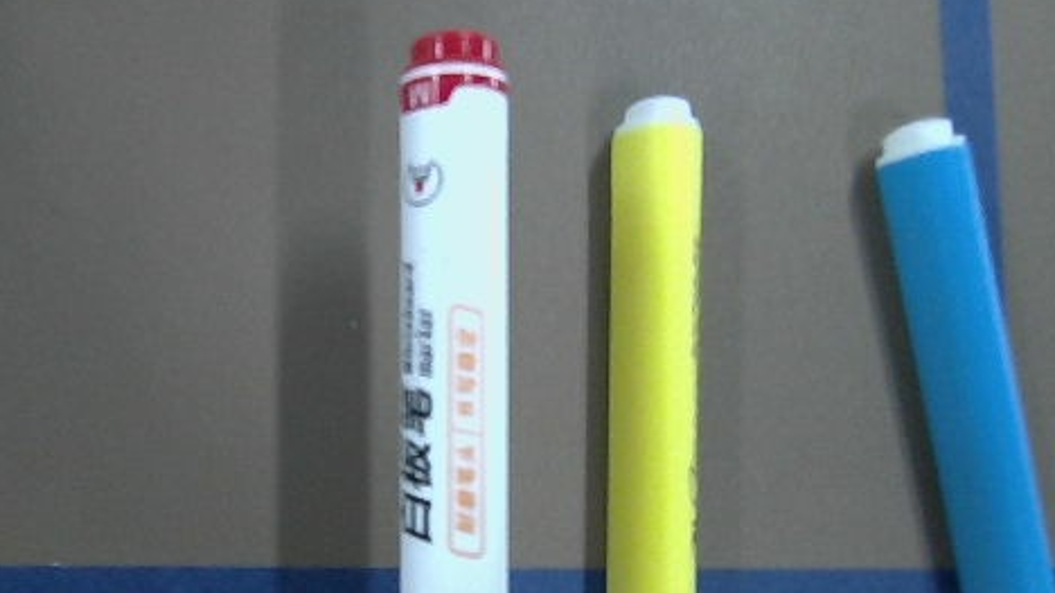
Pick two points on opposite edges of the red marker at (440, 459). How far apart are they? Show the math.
Actual size ~ 1.3 cm
Edge pixels: (402, 459), (506, 459)
Size in pixels = 506 - 402 = 104 px
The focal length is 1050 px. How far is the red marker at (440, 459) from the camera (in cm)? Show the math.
Depth = focal length * actual size / size in pixels = 1050 * 1.3 / 104 = 13.1 cm
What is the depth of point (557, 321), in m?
0.19
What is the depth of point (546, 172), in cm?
19.2
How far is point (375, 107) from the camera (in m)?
0.19
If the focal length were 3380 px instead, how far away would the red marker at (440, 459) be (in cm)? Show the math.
Depth = focal length * actual size / size in pixels = 3380 * 1.3 / 104 = 42.2 cm
